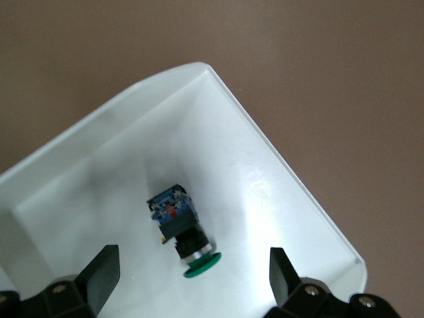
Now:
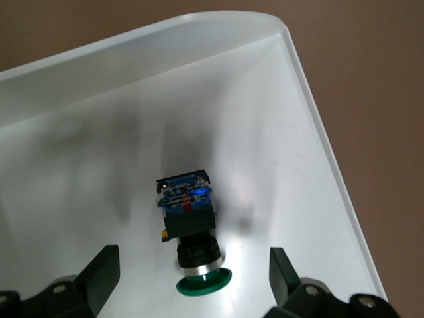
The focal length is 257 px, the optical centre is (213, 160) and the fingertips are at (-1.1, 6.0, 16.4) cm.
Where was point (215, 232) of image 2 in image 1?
[202, 227]
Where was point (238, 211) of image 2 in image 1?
[215, 207]
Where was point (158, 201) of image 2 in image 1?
[152, 216]
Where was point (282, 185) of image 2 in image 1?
[242, 178]
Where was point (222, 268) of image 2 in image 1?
[215, 253]
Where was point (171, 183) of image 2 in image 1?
[157, 201]
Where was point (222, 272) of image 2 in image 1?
[213, 254]
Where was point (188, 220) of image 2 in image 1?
[176, 223]
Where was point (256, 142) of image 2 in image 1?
[213, 152]
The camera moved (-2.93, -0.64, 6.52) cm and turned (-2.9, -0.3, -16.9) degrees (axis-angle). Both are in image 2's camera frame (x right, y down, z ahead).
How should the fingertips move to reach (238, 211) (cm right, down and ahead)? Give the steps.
Same point in image 1: (215, 207)
Lens distortion: small
Corrected for the turn = (215, 207) rotated by (2.9, 0.3, 16.9) degrees = (205, 193)
Parallax in x = 205 - 238 = -33 px
Pixels from centre = 205 - 213 = -8 px
Depth = (focal length * move right - pixels from centre * move ahead) / parallax = (257 * (-2.93) - (-8) * 6.52) / (-33) = (-753.01 - (-52.16)) / (-33) = -700.85 / (-33) = 21.2 cm
Right of the camera = (x - centre x) * depth / focal length = (238 - 213) * 21.2 / 257 = 2.1 cm
Down from the camera = (y - centre y) * depth / focal length = (211 - 160) * 21.2 / 257 = 4.2 cm
From the fingertips = (right, down, depth) - fingertips = (2.1, 4.2, 21.2) - (-1.1, 6.0, 16.4) = (3.2, -1.8, 4.8) cm
Would closing now pinch that exact spot? no
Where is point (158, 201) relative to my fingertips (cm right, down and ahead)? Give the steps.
Same point in image 1: (152, 216)
Lens distortion: small
Corrected for the turn = (152, 216) rotated by (2.9, 0.3, 16.9) degrees = (142, 183)
Parallax in y = 183 - 201 = -18 px
Pixels from centre = 183 - 160 = 23 px
Depth = (focal length * move down - pixels from centre * move ahead) / parallax = (257 * (-0.64) - 23 * 6.52) / (-18) = (-164.48 - 149.96) / (-18) = -314.44 / (-18) = 17.5 cm
Right of the camera = (x - centre x) * depth / focal length = (158 - 213) * 17.5 / 257 = -3.7 cm
Down from the camera = (y - centre y) * depth / focal length = (201 - 160) * 17.5 / 257 = 2.8 cm
From the fingertips = (right, down, depth) - fingertips = (-3.7, 2.8, 17.5) - (-1.1, 6.0, 16.4) = (-2.6, -3.2, 1.1) cm
Would closing now pinch that exact spot? no
